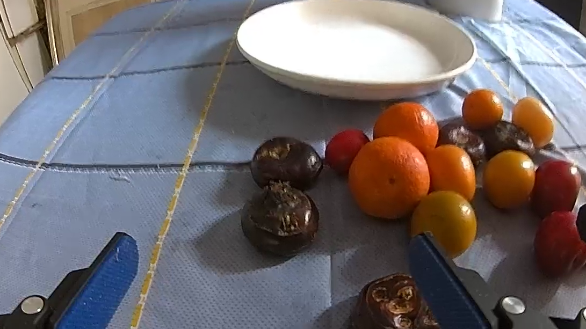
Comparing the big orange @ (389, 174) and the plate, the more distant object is the plate.
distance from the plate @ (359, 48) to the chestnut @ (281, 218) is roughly 255 mm
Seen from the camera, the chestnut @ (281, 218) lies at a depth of 168 mm.
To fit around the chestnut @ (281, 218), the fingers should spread 40 mm.
